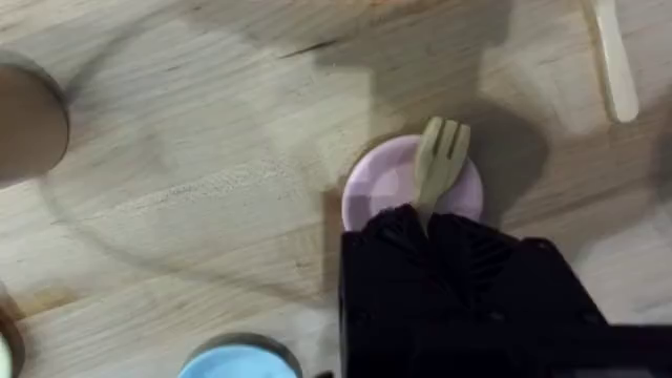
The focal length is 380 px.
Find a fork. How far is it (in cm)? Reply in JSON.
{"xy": [440, 158], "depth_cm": 19.9}
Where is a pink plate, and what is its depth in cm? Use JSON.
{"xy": [378, 186], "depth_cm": 21.4}
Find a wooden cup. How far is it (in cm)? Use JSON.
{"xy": [26, 121], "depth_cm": 16.9}
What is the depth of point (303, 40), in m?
0.194
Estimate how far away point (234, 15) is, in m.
0.189
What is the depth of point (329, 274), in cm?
23.2
